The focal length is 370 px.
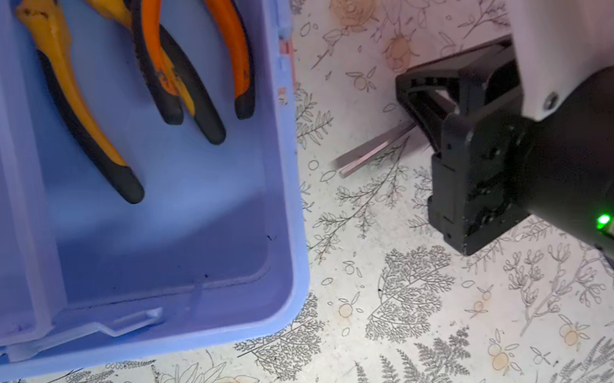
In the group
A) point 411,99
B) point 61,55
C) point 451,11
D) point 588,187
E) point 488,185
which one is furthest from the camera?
point 451,11

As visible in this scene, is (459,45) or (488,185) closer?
(488,185)

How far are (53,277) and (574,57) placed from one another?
0.20m

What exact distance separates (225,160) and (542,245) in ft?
0.74

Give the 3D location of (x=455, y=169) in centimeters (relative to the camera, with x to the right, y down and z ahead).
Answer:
(5.8, -0.7, 14.9)

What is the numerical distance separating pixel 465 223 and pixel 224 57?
0.15m

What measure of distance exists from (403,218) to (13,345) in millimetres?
211

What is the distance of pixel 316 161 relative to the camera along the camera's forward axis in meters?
0.24

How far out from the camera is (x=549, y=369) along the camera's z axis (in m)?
0.27

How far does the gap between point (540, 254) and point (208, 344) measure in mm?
237

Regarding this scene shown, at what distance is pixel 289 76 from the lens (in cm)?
16.2

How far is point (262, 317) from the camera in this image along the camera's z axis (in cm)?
15.8

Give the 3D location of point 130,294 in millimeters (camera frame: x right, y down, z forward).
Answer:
(-106, 58, 211)

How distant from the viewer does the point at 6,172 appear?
0.380 feet

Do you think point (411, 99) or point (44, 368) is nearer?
point (44, 368)

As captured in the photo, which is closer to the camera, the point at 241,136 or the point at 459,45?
the point at 241,136

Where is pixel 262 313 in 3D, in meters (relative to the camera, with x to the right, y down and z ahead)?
(-0.021, 0.052, 0.162)

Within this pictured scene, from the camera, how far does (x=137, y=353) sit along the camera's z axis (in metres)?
0.15

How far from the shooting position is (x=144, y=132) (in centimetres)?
21.5

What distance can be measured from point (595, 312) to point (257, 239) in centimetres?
25.4

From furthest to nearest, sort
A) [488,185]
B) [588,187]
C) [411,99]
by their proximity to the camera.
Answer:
1. [411,99]
2. [488,185]
3. [588,187]

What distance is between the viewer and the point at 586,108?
138mm

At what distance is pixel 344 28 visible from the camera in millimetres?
241
